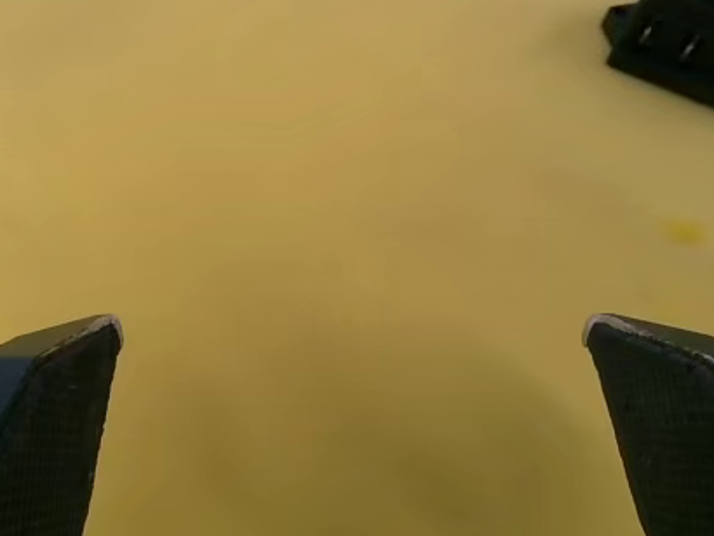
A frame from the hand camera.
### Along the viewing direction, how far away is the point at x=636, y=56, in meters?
~0.249m

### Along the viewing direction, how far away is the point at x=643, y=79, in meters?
~0.252m

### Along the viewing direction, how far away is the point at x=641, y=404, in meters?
~0.091m

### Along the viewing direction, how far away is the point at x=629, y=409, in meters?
~0.095m

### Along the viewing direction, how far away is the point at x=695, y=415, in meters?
~0.079m

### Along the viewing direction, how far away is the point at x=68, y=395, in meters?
~0.077m

